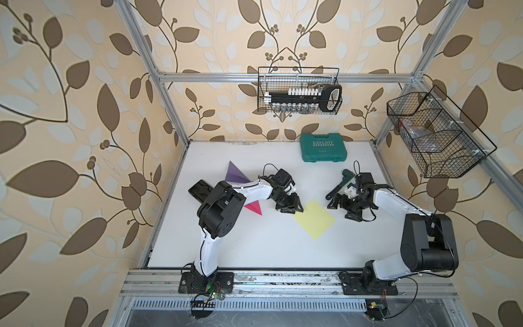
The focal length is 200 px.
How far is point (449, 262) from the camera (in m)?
0.436
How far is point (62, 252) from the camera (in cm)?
53.3
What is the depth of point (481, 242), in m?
0.645
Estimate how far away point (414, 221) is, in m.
0.456
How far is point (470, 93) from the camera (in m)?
0.690
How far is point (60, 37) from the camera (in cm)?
53.8
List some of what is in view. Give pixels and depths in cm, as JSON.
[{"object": "plastic bag in basket", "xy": [424, 140], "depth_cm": 71.4}, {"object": "black socket holder tool", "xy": [328, 98], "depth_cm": 86.1}, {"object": "green tool case", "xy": [330, 147], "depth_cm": 114.3}, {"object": "black flat tray", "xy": [200, 187], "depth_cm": 100.8}]
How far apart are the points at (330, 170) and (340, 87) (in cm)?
44.1
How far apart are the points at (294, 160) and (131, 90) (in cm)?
81.6
